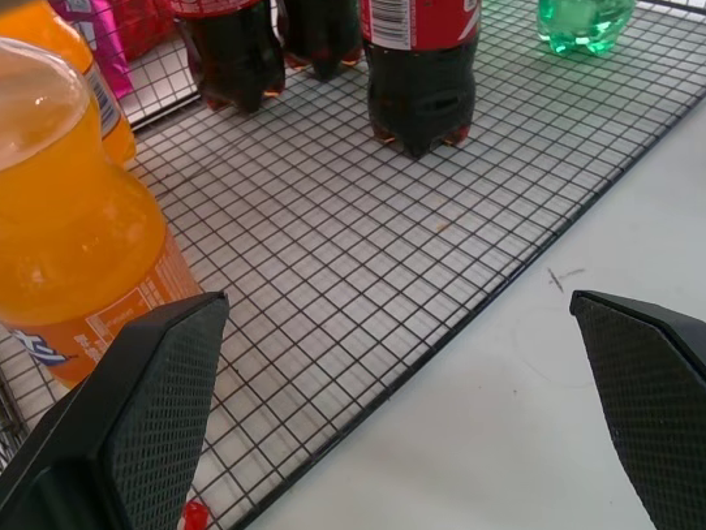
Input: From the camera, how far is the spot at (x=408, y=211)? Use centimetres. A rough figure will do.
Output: Somewhere near 27 cm.
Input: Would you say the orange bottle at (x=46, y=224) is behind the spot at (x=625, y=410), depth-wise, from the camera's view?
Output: Yes
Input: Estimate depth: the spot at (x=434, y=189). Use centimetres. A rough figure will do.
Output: 28 cm or so.
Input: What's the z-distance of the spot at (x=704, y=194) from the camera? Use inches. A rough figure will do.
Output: It's 10 in away.
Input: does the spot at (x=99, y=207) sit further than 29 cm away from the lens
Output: No
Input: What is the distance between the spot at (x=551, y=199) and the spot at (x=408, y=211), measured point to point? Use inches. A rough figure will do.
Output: Straight line: 3 in.
